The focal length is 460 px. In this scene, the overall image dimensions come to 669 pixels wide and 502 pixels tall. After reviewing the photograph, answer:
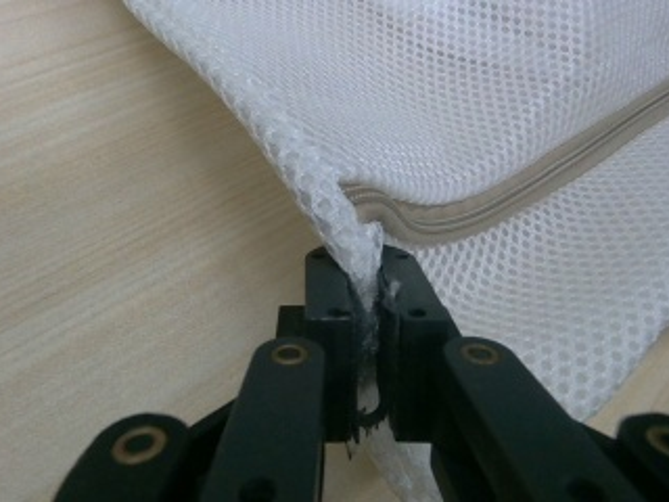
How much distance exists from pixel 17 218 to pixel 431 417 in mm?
118

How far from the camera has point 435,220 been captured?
0.434ft

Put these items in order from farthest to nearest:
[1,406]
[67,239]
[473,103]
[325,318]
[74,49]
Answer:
[473,103] → [74,49] → [67,239] → [1,406] → [325,318]

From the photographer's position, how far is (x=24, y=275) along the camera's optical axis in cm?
11.5

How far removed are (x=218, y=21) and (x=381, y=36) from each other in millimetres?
62

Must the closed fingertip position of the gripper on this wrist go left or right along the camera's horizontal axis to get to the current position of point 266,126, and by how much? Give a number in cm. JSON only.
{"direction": "left", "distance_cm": 2.0}

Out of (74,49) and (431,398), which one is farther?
(74,49)

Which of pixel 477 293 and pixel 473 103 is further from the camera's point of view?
pixel 473 103

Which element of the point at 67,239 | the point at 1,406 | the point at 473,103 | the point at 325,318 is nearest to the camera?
the point at 325,318

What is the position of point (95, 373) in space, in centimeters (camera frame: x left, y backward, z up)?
(5.9, -11.0, -3.0)

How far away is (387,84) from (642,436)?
0.469 feet

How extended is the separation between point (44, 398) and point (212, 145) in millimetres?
87

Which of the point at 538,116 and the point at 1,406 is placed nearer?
the point at 1,406

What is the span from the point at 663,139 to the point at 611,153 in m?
0.027

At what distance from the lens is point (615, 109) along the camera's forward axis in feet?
0.615

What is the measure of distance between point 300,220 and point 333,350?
73mm

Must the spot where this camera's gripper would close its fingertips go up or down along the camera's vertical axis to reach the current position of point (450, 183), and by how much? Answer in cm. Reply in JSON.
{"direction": "up", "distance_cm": 2.9}

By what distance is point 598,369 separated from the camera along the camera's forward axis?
4.23 inches

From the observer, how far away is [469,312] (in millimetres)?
124

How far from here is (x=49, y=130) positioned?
0.440 feet

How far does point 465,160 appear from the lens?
15.5 centimetres

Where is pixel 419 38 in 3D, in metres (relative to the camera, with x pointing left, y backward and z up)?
(-0.033, -0.180, 0.084)

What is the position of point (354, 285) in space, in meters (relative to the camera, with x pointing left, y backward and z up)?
(-0.004, -0.092, -0.007)

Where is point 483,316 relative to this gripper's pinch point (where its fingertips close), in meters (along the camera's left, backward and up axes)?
(-0.034, -0.008, -0.010)

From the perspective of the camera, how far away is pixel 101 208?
129mm

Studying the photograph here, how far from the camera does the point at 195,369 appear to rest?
0.117 metres

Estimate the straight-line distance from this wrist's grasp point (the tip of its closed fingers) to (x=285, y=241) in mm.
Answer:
35
